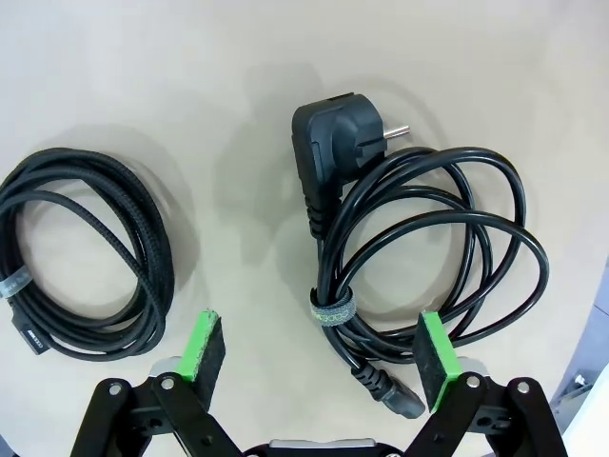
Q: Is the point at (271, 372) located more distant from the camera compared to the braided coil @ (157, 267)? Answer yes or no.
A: yes
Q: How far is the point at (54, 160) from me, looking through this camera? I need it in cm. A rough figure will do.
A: Approximately 13cm.
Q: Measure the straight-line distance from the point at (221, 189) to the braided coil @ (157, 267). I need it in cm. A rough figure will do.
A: Around 5cm.
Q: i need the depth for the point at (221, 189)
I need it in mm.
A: 162mm or so.
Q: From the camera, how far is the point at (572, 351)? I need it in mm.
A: Around 243mm.
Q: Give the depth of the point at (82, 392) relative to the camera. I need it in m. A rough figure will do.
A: Close to 0.20m.
